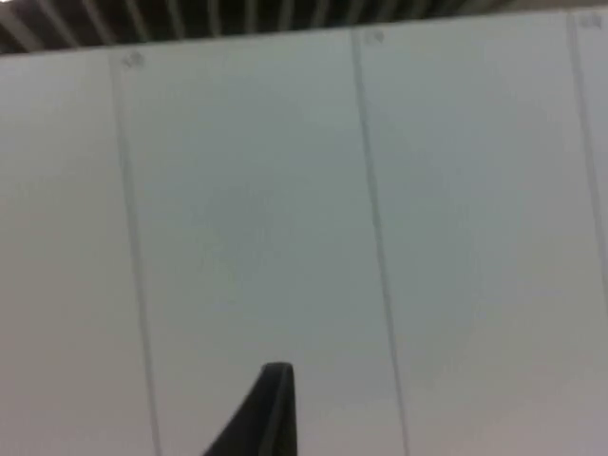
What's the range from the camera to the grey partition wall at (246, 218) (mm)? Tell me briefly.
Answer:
Roughly 927 mm from the viewpoint.
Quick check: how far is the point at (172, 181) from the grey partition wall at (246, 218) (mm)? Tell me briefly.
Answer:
Looks like 127 mm.
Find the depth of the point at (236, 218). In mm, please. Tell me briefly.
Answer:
Around 924 mm.
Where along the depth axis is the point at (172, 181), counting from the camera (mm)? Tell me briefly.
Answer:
Roughly 910 mm.
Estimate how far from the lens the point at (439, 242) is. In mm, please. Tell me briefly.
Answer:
About 976 mm from the camera.
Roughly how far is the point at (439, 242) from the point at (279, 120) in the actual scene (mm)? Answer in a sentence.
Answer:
It's about 333 mm.
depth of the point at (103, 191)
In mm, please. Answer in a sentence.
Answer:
The point at (103, 191) sits about 891 mm away.
